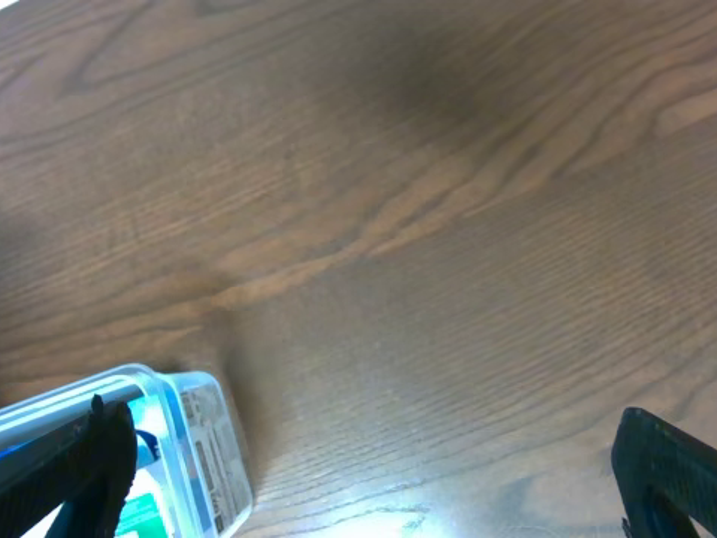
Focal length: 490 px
### camera view, up or down, to get the fingers pointed at the container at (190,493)
Move the hand down.

### State whether the container appears left or right of the gripper.
Easy: left.

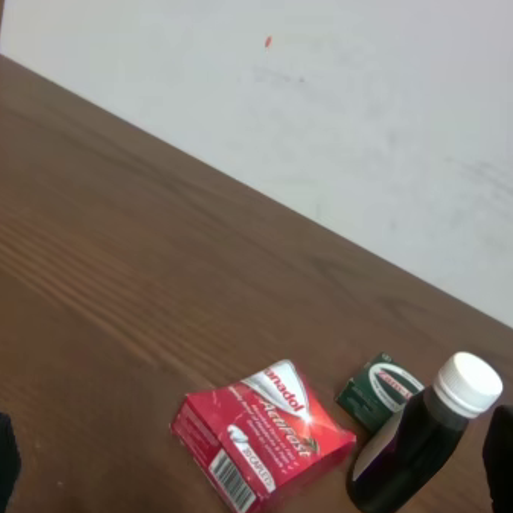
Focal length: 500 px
### State whether the bottle appears left or right of the gripper.
Easy: right.

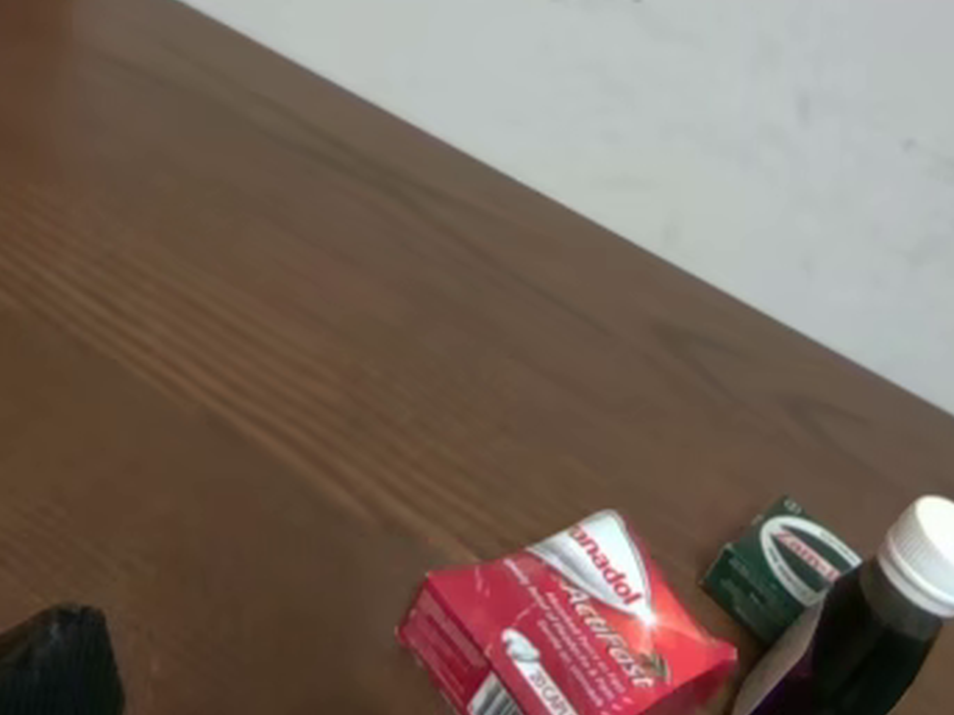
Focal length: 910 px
### State whether the white cap appears left or right of the gripper.
Easy: right.

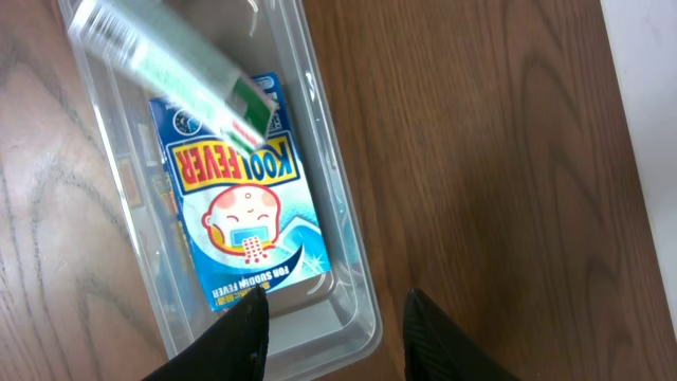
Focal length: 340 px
### State whether the blue packet at (248,216) appears left or right of the gripper.
Easy: left.

